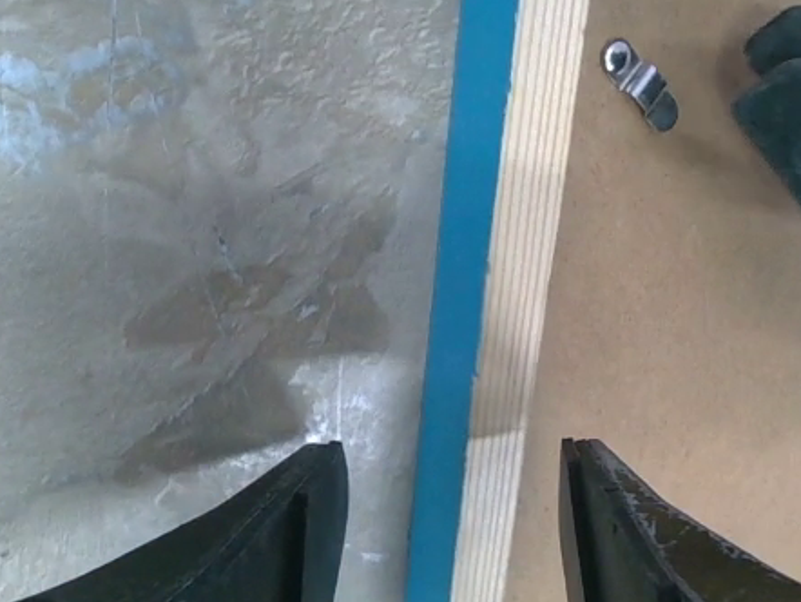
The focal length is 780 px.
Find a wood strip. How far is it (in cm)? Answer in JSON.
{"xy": [524, 214], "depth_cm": 16.1}
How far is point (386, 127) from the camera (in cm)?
14.5
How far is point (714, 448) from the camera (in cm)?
21.3
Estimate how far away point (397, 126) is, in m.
0.15
